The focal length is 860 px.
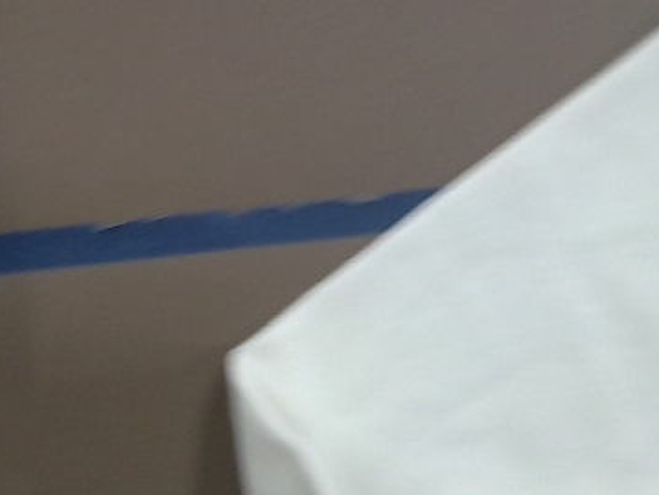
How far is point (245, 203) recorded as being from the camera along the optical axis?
0.202 m

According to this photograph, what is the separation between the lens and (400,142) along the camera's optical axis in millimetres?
209

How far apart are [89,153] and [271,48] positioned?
50 millimetres

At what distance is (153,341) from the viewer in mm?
199

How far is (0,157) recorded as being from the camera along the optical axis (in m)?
0.191

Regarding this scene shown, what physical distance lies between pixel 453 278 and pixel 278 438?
5.7 centimetres

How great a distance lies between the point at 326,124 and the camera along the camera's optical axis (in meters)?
0.205

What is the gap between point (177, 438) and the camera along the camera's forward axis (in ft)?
0.657

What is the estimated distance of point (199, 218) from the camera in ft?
0.657

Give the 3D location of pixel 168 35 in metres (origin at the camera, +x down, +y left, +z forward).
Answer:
(-0.050, 0.038, 0.198)

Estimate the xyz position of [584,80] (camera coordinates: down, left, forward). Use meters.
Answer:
(-0.041, -0.062, 0.217)

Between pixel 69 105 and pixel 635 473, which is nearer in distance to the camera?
pixel 69 105

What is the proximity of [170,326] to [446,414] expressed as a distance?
6.9cm

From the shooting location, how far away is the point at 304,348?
0.673 feet

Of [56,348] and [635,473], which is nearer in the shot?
[56,348]

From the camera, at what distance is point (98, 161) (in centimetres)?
19.6

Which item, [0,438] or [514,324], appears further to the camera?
[514,324]

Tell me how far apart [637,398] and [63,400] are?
0.454ft

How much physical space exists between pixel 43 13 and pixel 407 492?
0.142m

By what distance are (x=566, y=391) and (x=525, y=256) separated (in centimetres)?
3.4

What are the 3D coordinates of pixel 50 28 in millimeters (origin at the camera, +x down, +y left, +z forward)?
(-51, 65, 193)
